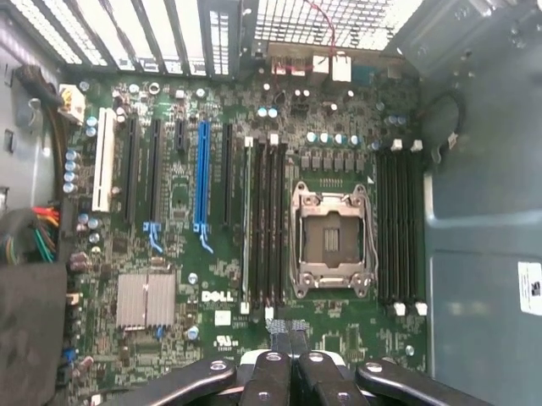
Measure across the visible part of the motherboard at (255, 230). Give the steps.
True size ≈ 26.1 cm
Edges: (77, 237), (377, 226)
Size in the image = √((377 - 77)² + (237 - 226)²) = 300 px
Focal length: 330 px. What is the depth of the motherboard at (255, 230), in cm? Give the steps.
Distance = focal length · true size / size in the image = 330 · 26.1 / 300 = 28.7 cm
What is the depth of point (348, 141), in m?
0.310
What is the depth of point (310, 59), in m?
0.295
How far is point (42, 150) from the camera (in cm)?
25.8
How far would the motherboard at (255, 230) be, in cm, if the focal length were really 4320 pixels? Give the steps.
Distance = focal length · true size / size in the image = 4320 · 26.1 / 300 = 375.8 cm
